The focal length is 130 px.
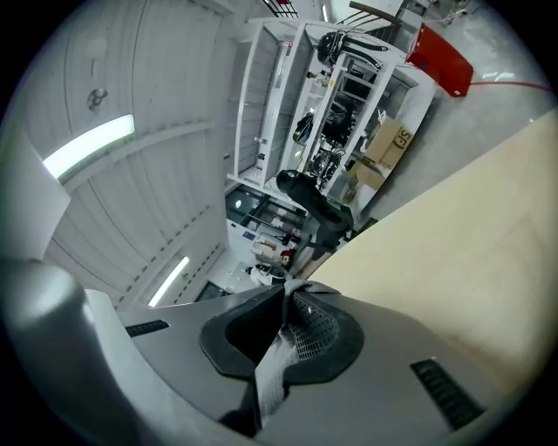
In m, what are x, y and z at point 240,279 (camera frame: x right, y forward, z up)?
(-1.263, 3.368, -1.587)

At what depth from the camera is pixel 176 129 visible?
1208 millimetres

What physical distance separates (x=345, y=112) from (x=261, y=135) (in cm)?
161.1

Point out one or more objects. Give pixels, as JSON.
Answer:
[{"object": "cloth", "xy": [282, 341]}]

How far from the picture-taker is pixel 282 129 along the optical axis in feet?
4.544

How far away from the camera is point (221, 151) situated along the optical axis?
7.223 ft

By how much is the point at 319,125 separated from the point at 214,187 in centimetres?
244.5

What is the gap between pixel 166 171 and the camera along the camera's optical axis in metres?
1.499

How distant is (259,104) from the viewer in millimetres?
1345

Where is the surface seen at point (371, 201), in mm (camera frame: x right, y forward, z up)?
(1059, 1464, 248)

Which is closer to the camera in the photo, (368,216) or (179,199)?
(368,216)

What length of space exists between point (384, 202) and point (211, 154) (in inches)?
111.98

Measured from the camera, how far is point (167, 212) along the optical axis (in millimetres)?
1818

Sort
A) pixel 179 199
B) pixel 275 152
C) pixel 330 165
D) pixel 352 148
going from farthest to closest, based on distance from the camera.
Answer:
pixel 179 199 > pixel 275 152 > pixel 330 165 > pixel 352 148

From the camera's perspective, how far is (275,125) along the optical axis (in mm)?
1155

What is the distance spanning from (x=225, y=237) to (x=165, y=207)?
2.364 meters

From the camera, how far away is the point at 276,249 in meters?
4.502

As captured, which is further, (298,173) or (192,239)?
(192,239)
